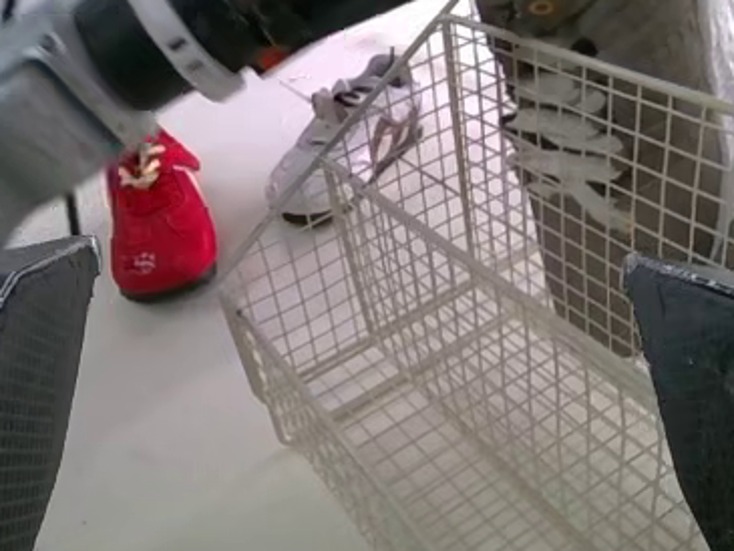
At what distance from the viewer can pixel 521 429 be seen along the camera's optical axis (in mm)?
390

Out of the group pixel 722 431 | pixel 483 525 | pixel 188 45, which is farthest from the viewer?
pixel 483 525

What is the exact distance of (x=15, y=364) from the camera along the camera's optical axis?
0.242 feet

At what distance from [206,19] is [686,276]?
19.8cm

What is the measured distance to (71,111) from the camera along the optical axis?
0.261 meters

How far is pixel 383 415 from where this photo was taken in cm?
41.0

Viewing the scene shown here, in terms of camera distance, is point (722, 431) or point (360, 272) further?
point (360, 272)

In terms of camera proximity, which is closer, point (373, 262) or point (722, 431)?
point (722, 431)

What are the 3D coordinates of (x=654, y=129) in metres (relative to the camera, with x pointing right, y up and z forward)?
(0.105, 0.053, 0.295)

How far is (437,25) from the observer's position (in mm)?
332

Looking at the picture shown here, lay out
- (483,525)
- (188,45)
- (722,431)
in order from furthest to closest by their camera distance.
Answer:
(483,525), (188,45), (722,431)

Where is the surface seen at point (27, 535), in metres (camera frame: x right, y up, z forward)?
(-0.034, -0.026, 0.078)

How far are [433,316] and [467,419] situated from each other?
0.208ft

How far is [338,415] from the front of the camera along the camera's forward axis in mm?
414

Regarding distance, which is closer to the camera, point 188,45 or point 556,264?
point 188,45

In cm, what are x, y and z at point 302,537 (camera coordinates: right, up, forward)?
(-3.0, -11.9, 36.2)

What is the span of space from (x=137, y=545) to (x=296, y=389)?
12.4cm

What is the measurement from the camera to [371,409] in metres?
0.415

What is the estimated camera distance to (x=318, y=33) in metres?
0.275

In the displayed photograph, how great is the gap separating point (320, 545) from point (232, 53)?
0.717 ft

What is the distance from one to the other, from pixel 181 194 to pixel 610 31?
0.334 m

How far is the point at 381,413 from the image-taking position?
1.349 ft

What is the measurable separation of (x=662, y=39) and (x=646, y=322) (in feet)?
0.715
